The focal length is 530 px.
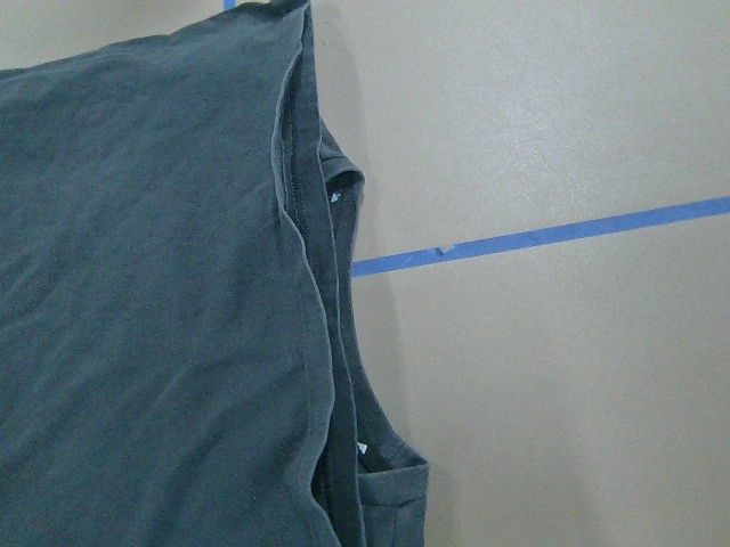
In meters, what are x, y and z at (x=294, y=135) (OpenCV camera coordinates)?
(-0.049, -0.093, 0.360)

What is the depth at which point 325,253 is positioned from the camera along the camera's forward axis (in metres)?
0.322

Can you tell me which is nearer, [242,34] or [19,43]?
[242,34]

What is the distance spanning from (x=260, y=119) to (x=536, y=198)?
0.197 meters

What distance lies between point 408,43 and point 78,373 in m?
0.312

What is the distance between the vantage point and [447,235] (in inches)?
12.49

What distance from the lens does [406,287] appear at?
1.015ft

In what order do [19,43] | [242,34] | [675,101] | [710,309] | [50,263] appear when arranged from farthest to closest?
[19,43], [242,34], [50,263], [675,101], [710,309]

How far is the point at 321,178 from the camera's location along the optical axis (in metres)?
0.336

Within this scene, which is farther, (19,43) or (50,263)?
(19,43)

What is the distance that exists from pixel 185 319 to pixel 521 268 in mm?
202

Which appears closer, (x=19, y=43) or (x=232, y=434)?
(x=232, y=434)

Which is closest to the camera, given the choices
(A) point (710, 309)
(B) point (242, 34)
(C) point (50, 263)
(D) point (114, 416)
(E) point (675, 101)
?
(A) point (710, 309)

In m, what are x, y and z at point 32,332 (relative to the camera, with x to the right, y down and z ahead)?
(-0.213, 0.039, 0.335)

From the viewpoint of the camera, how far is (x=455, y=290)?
0.996 feet

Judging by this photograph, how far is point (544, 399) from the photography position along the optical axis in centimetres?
27.3

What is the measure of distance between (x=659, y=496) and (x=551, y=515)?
51 millimetres

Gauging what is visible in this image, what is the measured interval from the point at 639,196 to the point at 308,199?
0.197 metres

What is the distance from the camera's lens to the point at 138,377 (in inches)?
12.28

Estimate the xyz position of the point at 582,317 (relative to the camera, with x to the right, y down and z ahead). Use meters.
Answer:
(0.117, 0.025, 0.286)

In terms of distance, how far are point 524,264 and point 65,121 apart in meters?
0.355

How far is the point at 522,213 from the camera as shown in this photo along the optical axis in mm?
314

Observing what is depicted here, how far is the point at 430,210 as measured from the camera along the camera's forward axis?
326mm
